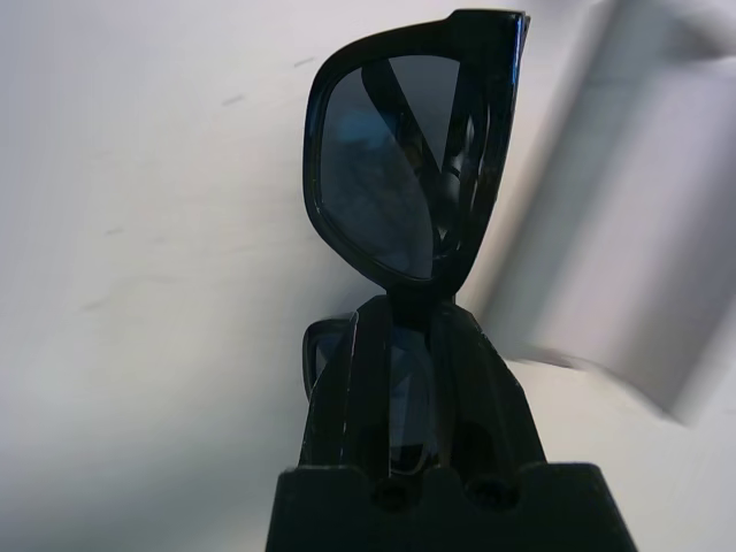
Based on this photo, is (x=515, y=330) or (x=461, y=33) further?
(x=515, y=330)

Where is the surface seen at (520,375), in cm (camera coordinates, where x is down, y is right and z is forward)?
(5.3, 8.0, 23.2)

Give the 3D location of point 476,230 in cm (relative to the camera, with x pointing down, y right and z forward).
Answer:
(-1.0, 2.7, 11.0)

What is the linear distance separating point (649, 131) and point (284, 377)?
7.73 inches

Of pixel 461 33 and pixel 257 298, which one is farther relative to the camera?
pixel 257 298

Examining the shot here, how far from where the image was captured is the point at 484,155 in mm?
102

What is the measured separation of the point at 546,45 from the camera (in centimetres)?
18.0

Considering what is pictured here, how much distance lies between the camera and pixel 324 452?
0.07 m

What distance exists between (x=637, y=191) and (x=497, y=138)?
14.4 centimetres

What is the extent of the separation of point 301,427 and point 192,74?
0.524 feet

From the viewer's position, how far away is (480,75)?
95 mm

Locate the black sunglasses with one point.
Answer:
[403,173]

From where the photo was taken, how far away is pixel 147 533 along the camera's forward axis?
22.0 cm

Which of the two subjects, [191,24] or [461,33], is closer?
[461,33]

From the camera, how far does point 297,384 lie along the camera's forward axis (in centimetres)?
20.8

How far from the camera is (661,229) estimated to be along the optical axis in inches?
8.57

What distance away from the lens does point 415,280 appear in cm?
11.8

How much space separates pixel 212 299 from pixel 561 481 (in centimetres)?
15.7
